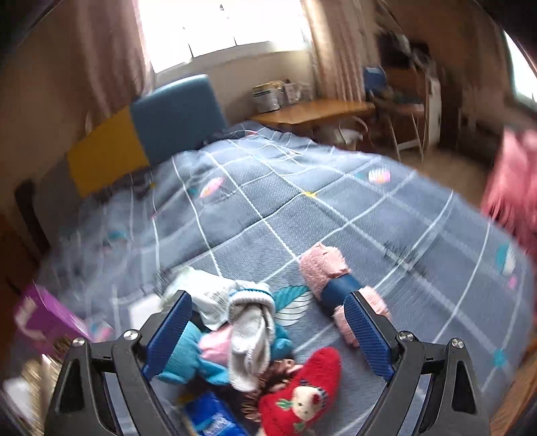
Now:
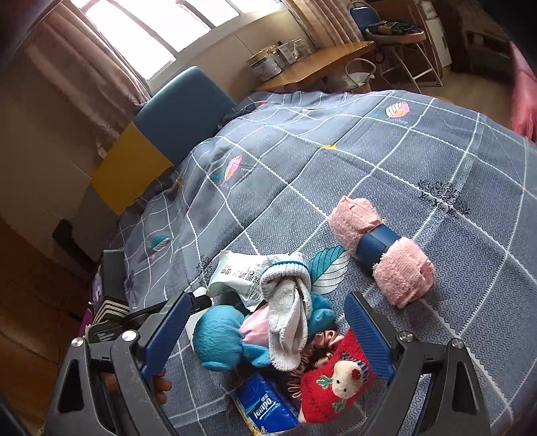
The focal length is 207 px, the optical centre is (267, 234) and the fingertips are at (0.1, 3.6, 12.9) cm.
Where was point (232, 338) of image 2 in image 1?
[191, 352]
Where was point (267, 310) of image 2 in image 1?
[229, 331]
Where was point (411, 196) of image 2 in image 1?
[376, 253]
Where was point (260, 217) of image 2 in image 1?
[228, 242]
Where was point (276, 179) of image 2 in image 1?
[251, 211]
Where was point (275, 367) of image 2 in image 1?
[233, 387]
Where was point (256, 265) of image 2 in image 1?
[222, 287]
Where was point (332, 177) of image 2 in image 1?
[307, 222]
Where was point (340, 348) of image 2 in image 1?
[299, 376]
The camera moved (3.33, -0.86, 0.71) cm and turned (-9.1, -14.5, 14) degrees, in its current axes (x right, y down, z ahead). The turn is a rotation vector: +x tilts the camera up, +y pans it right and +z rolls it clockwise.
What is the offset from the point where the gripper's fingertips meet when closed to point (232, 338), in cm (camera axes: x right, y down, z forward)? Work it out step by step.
Match in image 1: (191, 352)
Lens distortion: too large to triangulate
Depth by eye: about 18.3 cm
Right of the camera: about -3.5 cm
Down from the camera: about 10.3 cm
From the fingertips = (right, down, depth) - fingertips = (-3.5, 10.3, 18.3) - (0.1, 3.6, 12.9) = (-3.6, 6.7, 5.4) cm
Would closing now pinch that exact spot? no
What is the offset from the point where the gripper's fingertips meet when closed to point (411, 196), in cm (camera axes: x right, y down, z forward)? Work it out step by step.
Match in image 1: (376, 253)
Lens distortion: too large to triangulate
Depth by eye: about 20.1 cm
Right of the camera: about 17.5 cm
Down from the camera: about -4.6 cm
From the fingertips = (right, down, depth) - fingertips = (17.5, -4.6, 20.1) - (0.1, 3.6, 12.9) = (17.4, -8.2, 7.2) cm
Would closing now pinch that exact spot? no
